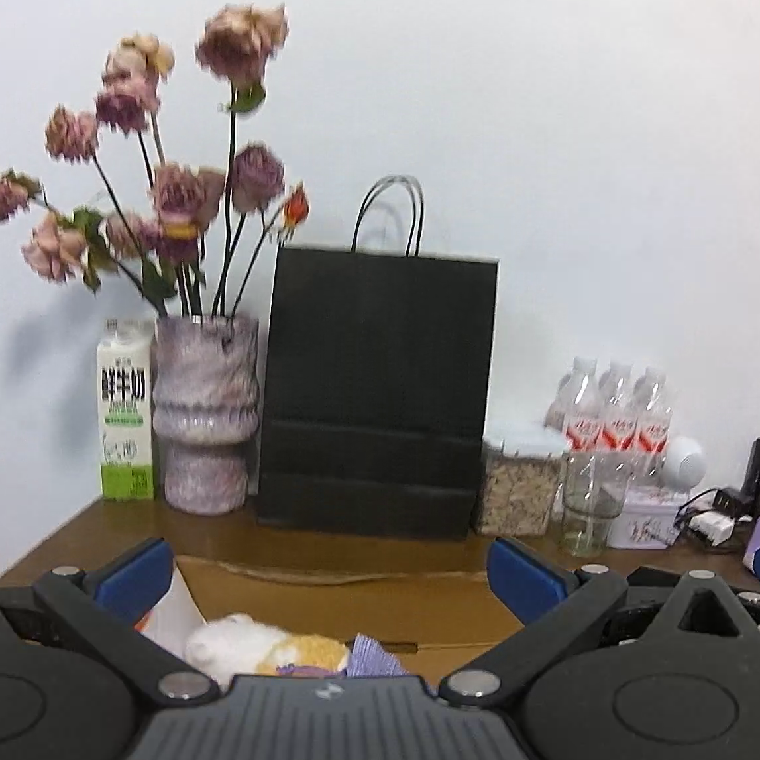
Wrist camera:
For a time-of-flight sensor at the lens, would the vase or the plush toy return its echo earlier? Answer the plush toy or the vase.
The plush toy.
Would the plush toy mostly fit inside a crop of the image's right half?
No.
If someone looks at a mirrored copy of this photo, which side, left or right, should they search for the vase?
Right.
As a diptych made by cutting this image in two, which panel omits the plush toy, left or right?
Right.
